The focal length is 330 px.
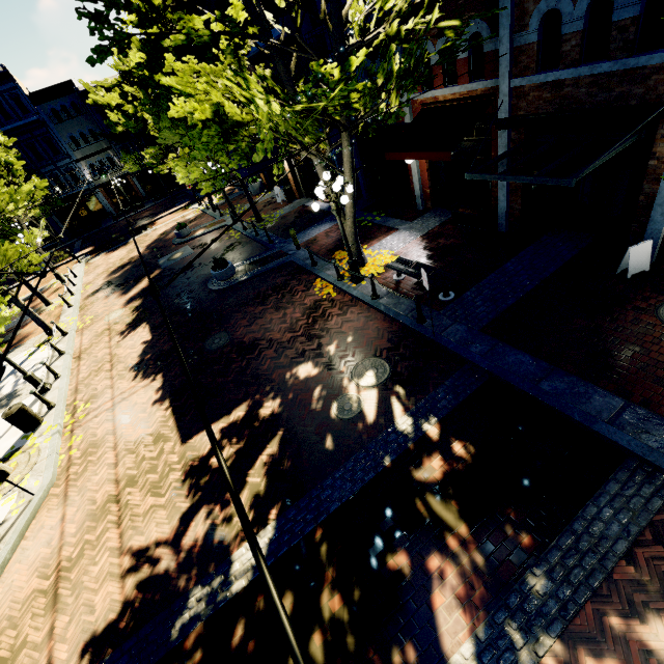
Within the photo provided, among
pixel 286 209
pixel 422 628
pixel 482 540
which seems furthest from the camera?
pixel 286 209

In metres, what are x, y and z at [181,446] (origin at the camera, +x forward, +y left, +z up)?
(8.42, 3.83, -2.91)

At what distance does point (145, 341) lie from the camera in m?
13.2

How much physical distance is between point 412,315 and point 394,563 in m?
5.95

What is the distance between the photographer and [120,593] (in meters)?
6.11

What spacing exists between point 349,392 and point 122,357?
9.77m

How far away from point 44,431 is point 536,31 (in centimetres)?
1735

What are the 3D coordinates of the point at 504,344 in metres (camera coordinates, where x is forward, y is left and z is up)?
(7.59, -3.95, -0.30)

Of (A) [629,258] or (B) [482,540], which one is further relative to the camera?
(A) [629,258]

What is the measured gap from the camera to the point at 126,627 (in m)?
5.67

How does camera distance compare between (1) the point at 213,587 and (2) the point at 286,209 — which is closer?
(1) the point at 213,587

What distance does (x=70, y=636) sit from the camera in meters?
5.82

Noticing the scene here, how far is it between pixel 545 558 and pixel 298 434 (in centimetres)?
486

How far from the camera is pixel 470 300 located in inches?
358

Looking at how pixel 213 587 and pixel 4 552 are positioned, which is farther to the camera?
pixel 4 552

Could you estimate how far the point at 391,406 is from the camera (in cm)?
743

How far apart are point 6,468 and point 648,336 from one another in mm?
16168

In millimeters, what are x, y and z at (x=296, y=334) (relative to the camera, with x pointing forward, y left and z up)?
(10562, 1139, -83)

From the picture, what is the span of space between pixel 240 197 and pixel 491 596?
28176mm

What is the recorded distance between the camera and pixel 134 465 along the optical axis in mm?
8414

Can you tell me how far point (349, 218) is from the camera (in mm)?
11086

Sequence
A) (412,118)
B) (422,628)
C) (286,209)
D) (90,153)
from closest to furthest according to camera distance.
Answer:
1. (422,628)
2. (412,118)
3. (286,209)
4. (90,153)

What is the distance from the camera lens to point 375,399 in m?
7.70
